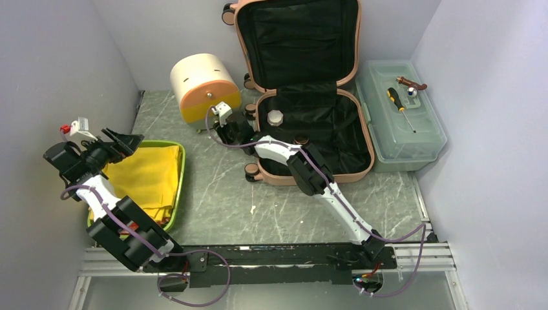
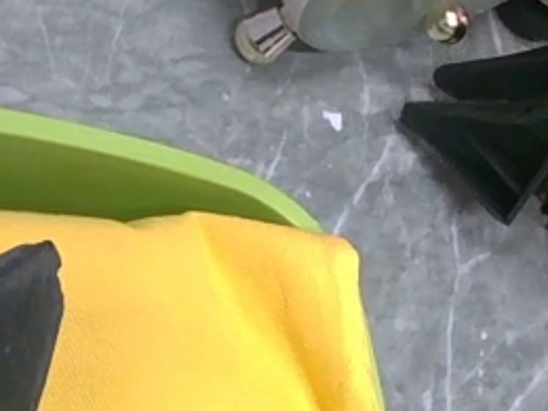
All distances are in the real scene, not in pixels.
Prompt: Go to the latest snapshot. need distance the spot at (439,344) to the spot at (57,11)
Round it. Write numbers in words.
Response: twenty-four centimetres

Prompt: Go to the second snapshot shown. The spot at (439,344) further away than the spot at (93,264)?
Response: yes

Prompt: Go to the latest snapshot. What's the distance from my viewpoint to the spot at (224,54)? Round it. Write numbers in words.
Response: forty-four centimetres

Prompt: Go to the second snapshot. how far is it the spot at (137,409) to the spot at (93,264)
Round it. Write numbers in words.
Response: four centimetres

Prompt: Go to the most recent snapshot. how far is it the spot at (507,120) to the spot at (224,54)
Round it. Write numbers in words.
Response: fourteen centimetres

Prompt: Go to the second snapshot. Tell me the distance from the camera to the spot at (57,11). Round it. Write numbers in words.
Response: forty centimetres

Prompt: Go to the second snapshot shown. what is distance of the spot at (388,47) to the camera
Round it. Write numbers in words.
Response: fifty-one centimetres

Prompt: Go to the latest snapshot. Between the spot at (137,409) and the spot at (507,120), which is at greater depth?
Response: the spot at (507,120)

